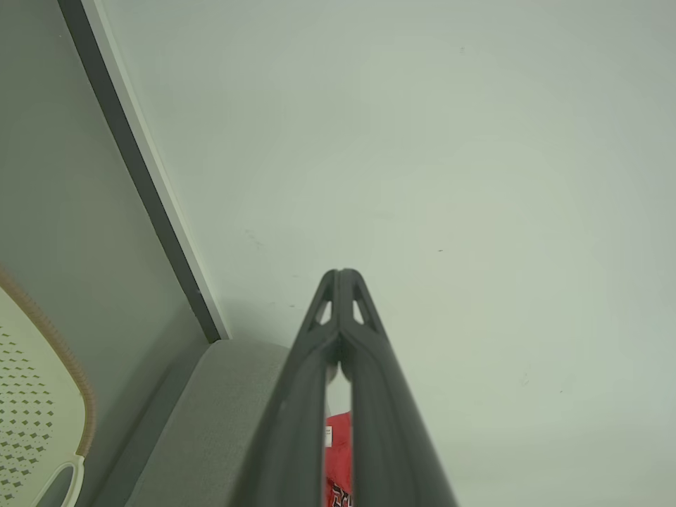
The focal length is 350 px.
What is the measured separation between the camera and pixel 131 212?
666mm

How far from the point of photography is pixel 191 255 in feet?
2.348

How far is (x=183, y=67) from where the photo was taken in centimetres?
53.4

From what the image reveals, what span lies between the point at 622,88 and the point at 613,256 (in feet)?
0.882

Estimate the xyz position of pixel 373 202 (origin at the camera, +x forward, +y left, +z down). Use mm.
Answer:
(641, -69, -96)

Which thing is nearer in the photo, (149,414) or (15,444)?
(15,444)

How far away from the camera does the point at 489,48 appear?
0.473 m

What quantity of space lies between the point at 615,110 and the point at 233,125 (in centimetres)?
57.6

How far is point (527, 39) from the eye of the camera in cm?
45.3

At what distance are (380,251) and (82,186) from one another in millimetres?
543

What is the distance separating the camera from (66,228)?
0.537 metres

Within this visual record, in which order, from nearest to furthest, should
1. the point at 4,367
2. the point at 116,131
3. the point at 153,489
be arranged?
the point at 4,367, the point at 153,489, the point at 116,131

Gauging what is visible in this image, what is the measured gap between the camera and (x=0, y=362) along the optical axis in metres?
0.334

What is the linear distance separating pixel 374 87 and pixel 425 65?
0.268 ft

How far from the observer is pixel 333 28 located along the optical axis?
50.4 cm

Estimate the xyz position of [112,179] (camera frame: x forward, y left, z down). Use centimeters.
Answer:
(62.6, 41.8, -13.7)

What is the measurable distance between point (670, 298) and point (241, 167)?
0.824m

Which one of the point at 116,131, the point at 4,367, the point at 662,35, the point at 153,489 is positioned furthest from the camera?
the point at 116,131

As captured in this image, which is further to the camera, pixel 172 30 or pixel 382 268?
pixel 382 268

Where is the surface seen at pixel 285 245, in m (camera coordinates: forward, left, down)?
(0.699, 0.105, -0.017)

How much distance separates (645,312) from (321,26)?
762 mm

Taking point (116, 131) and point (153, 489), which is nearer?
point (153, 489)

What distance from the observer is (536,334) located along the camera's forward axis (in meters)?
0.679
